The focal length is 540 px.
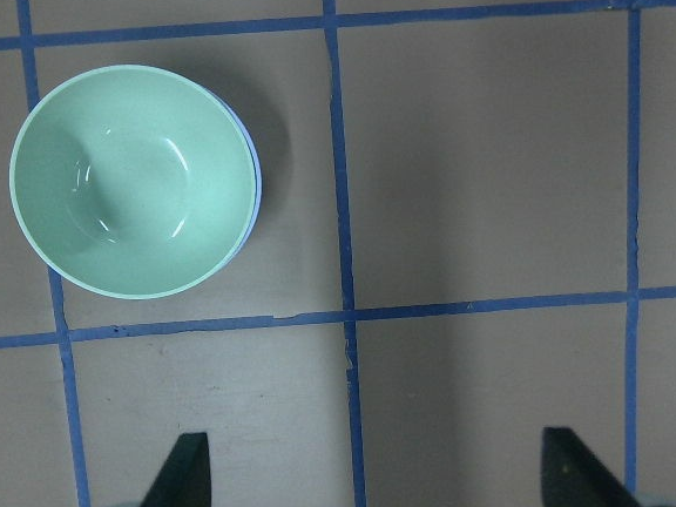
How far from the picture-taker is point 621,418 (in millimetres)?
480

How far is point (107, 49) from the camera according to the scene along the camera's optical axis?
1.403 ft

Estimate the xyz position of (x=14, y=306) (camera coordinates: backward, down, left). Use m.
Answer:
(-0.451, 0.045, 0.270)

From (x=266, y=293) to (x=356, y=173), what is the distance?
0.411 ft

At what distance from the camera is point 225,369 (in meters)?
0.463

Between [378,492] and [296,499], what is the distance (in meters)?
0.072

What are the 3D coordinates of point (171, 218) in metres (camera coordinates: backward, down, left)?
(-0.434, -0.028, 0.133)

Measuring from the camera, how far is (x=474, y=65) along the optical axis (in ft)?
1.436

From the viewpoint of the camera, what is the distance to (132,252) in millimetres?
413

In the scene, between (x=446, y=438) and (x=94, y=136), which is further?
(x=446, y=438)

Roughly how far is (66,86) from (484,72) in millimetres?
308

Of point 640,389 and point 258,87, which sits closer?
point 258,87

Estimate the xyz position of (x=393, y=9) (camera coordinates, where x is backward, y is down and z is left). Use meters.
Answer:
(-0.430, -0.193, -0.044)

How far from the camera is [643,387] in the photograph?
0.477 m

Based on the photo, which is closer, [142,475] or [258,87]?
[258,87]

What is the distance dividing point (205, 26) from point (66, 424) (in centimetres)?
35.3

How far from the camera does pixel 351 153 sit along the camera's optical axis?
0.444 m

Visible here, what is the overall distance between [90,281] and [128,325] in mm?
109

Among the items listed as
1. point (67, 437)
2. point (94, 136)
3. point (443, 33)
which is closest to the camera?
point (94, 136)

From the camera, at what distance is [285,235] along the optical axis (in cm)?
45.1

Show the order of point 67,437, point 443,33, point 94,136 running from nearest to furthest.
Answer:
1. point 94,136
2. point 443,33
3. point 67,437

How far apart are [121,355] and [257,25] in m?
0.294

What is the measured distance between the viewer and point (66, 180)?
1.269 ft
